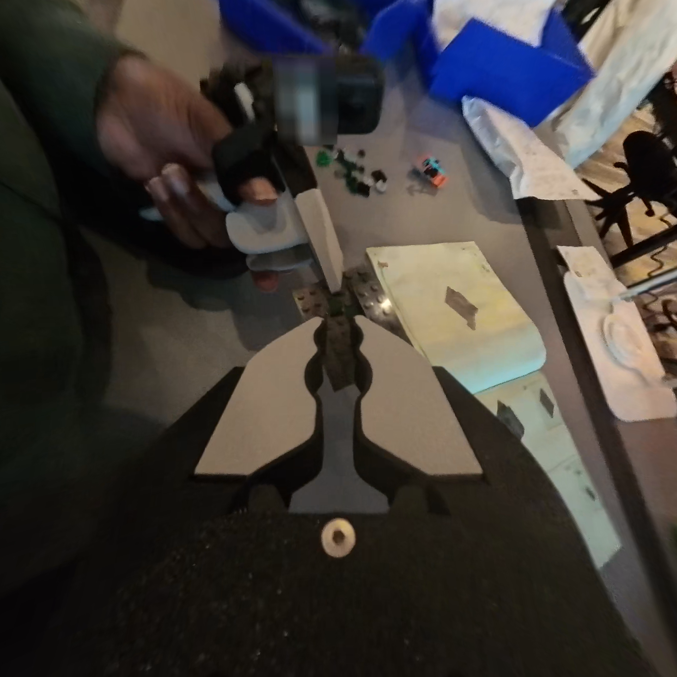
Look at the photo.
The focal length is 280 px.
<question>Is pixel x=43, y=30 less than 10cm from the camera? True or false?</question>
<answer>False.</answer>
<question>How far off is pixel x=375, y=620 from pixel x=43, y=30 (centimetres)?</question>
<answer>29.5cm.</answer>
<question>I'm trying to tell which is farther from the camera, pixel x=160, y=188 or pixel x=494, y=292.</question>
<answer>Pixel x=494, y=292.</answer>
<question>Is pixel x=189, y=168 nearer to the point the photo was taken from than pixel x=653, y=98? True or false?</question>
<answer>True.</answer>
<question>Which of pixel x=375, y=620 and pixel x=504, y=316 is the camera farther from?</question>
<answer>Pixel x=504, y=316.</answer>
